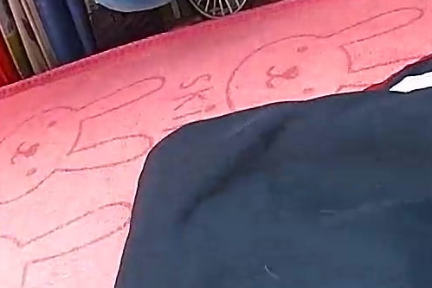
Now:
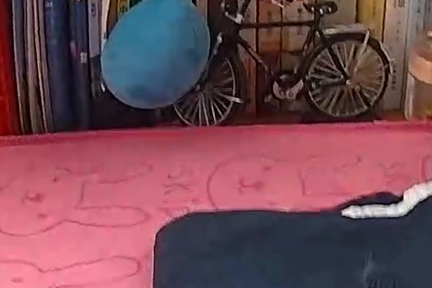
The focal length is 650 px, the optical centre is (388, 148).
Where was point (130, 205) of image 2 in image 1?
[133, 133]
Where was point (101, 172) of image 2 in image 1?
[103, 100]
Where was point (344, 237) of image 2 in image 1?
[385, 122]
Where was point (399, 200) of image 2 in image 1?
out of view
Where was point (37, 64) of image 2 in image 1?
out of view
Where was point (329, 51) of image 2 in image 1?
out of view
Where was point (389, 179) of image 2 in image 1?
out of view
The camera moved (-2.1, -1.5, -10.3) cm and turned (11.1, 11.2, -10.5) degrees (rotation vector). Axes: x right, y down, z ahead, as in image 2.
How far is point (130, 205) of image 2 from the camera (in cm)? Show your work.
Same point in image 1: (133, 133)
Lens distortion: too large to triangulate
Depth ≈ 35.6 cm
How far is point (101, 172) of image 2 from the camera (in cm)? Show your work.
Same point in image 1: (103, 100)
Lens distortion: too large to triangulate
Depth ≈ 38.2 cm
